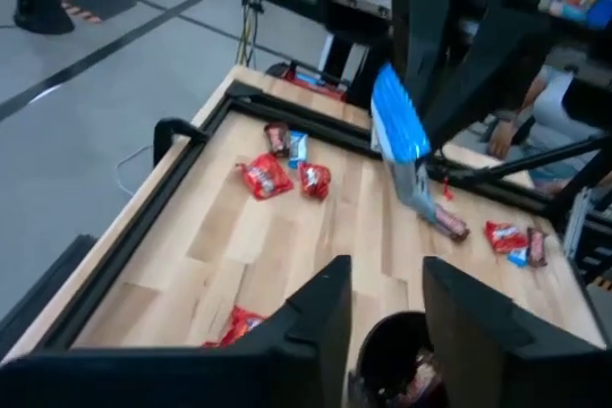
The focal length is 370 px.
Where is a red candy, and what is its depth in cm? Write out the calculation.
Pixel: (315, 176)
Edges: (300, 178), (328, 183)
Span in pixels = √((328 - 300)² + (183 - 178)²) = 28 px
True span ≈ 4.8 cm
Depth = focal length × true span / span in pixels = 370 × 4.8 / 28 = 63.4 cm
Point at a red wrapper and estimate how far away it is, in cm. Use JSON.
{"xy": [268, 180], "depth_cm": 58.5}
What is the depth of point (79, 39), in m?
2.121
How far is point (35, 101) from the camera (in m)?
1.669
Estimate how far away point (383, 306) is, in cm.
50.8
